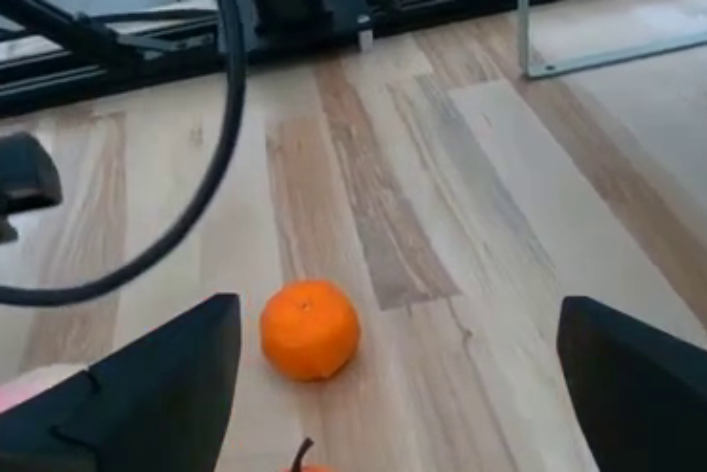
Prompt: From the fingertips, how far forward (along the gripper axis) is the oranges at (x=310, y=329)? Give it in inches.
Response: 5.1 in

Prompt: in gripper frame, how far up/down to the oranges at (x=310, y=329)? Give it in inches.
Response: down 3.1 in

